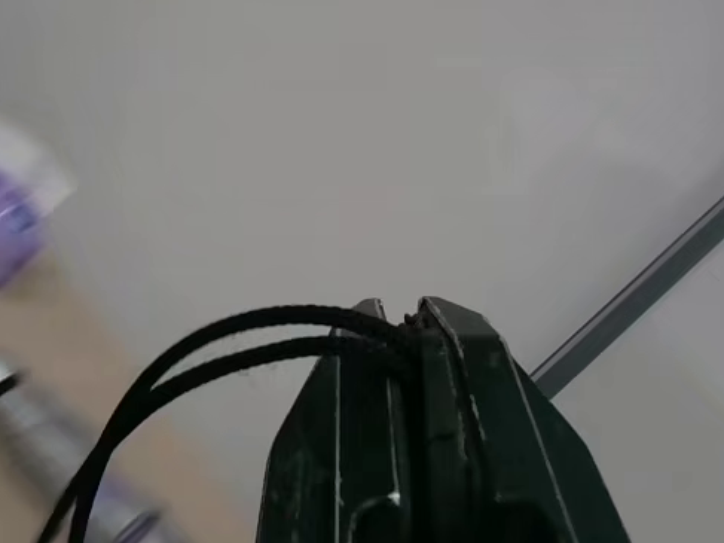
the depth at the spot at pixel <315, 402>? Don't use digits. Seven centimetres.
Distance, the spot at pixel <425, 402> to the spot at pixel <472, 342>? Don't use digits. One centimetre.
If you measured from the camera, would the spot at pixel <515, 265> or the spot at pixel <333, 357> be closer? The spot at pixel <333, 357>.
what depth is the spot at pixel <562, 461> at
Don't use digits. Six centimetres.
If I drew a straight line from the spot at pixel <321, 380> to the spot at pixel <515, 265>, how long would it be? Don't use digits. Sixty-six centimetres.
Camera distance of the spot at pixel <321, 380>? Don't use digits. Seven centimetres.
